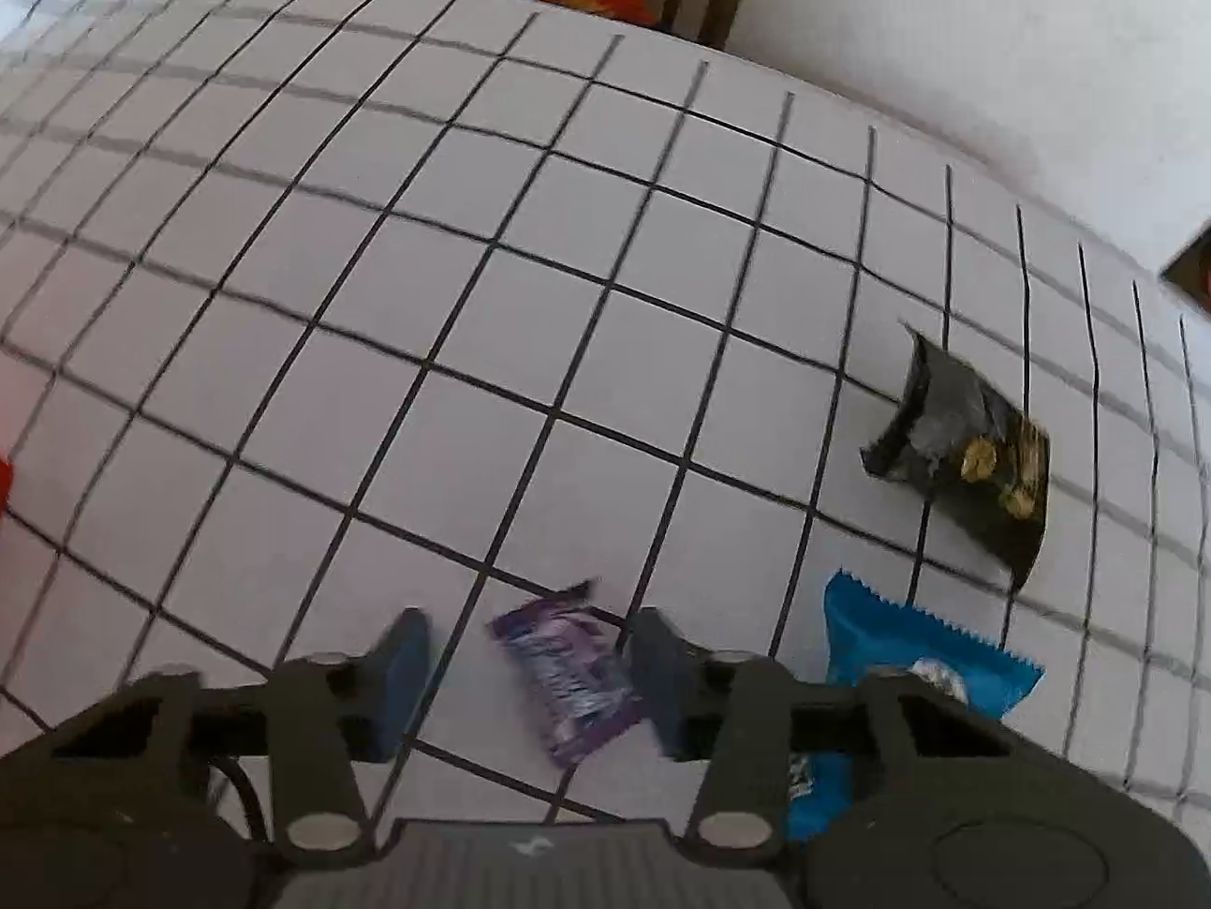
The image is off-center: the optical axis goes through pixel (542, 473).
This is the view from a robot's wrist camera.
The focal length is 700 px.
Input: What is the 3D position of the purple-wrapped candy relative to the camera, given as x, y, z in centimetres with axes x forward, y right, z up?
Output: 16.1, 1.3, -5.8
